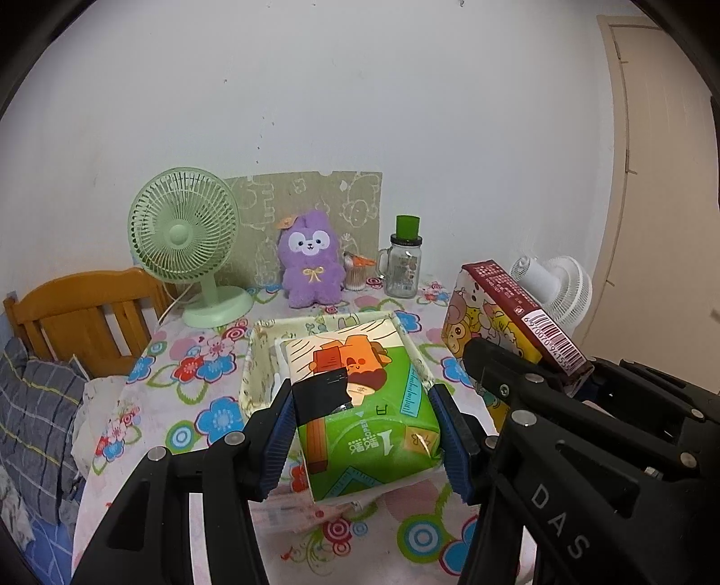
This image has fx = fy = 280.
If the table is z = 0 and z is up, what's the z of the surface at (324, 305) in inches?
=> 0.0
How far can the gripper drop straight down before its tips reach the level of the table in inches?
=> 7.7
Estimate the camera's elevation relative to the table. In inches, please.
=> 11.5
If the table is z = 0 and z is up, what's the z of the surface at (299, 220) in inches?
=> 6.7
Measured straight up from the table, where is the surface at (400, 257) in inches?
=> 3.9
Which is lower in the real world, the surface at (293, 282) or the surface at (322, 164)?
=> surface at (293, 282)
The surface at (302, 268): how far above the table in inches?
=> 3.3
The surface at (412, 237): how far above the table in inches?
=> 5.7
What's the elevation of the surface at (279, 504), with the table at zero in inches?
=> 0.0
